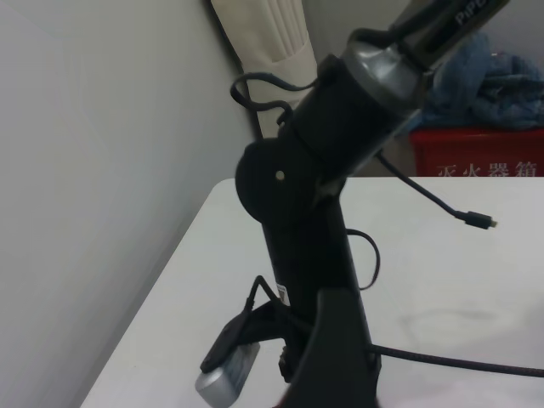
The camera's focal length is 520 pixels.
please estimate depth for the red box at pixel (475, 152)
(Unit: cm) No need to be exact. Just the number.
146
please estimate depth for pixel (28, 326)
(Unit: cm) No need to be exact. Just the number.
68
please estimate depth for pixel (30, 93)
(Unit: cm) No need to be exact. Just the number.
67
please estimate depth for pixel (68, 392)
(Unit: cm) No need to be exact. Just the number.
75
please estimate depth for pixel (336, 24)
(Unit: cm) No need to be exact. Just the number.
149
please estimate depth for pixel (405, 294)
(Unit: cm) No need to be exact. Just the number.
70
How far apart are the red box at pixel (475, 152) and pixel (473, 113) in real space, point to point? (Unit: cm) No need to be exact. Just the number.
12
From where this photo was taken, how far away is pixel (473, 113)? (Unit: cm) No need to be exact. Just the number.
139
